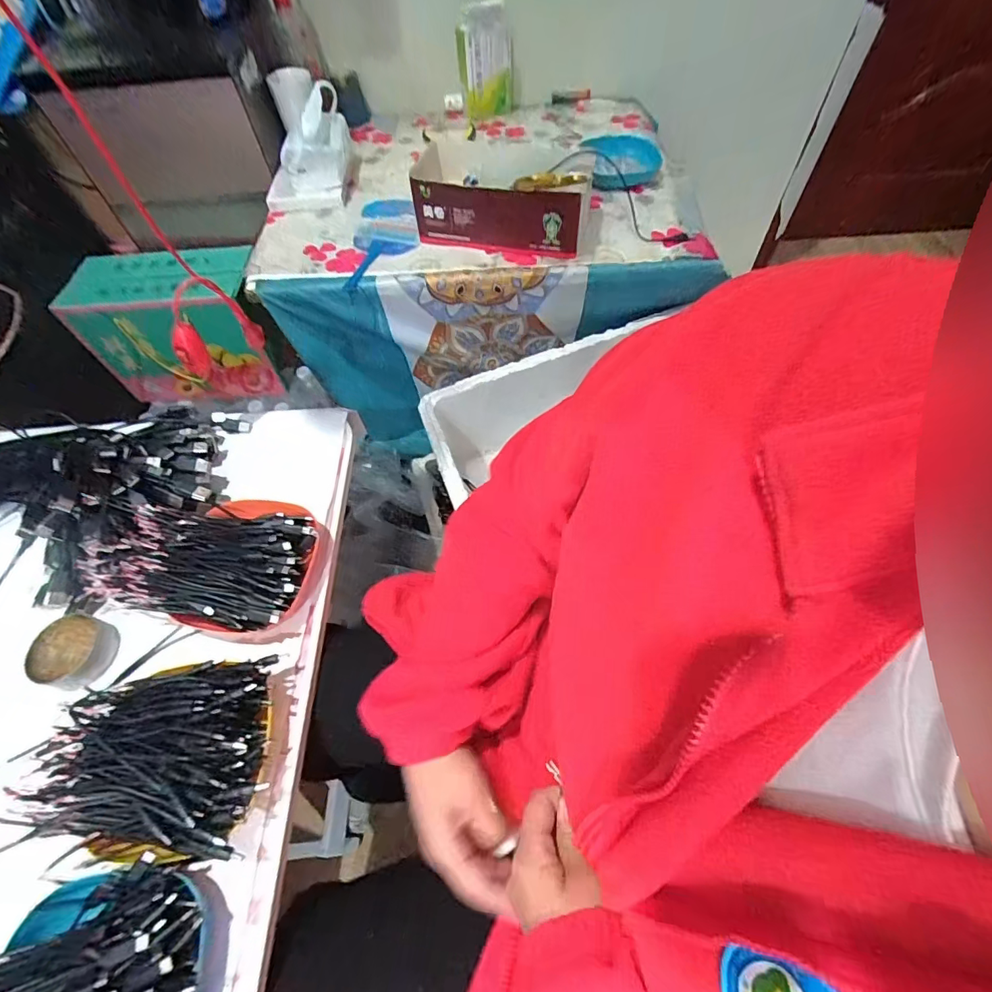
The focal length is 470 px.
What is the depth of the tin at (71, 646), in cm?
44.3
